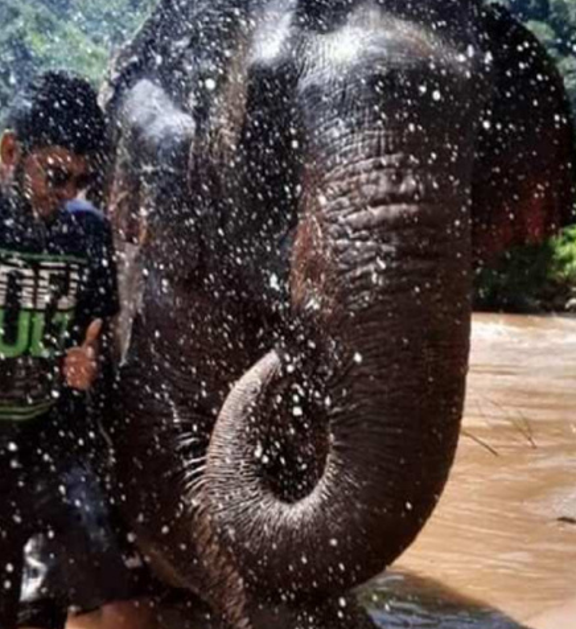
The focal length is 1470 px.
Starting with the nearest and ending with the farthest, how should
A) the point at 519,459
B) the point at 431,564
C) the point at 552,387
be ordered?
the point at 431,564 → the point at 519,459 → the point at 552,387

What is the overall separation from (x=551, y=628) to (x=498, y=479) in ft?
9.12

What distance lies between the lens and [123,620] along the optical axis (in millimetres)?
3210

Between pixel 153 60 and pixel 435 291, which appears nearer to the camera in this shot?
pixel 435 291

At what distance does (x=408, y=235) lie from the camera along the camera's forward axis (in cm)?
304

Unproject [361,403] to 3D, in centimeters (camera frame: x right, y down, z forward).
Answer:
(15, 18, 294)

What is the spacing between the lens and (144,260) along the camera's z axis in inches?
160

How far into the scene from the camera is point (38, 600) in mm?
3443

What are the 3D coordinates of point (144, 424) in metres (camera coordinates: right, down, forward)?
(-0.37, 0.28, 3.76)

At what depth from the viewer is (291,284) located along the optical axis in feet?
11.2

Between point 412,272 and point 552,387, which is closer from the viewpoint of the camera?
point 412,272

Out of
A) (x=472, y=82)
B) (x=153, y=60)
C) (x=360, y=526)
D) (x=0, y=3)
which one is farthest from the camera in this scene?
(x=0, y=3)

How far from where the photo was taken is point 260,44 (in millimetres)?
3763

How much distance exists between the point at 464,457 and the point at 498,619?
3.33m

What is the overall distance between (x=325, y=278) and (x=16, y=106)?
0.74 metres

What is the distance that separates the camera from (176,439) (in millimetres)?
3716

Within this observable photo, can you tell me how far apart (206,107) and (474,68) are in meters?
0.76

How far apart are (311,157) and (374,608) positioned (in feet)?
6.49

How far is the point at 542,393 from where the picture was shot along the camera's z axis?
472 inches

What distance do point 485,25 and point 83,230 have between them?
1366 millimetres

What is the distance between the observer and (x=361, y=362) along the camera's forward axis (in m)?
2.96

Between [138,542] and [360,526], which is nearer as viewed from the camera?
[360,526]

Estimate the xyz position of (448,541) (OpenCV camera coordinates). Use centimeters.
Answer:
(64, 90, 581)
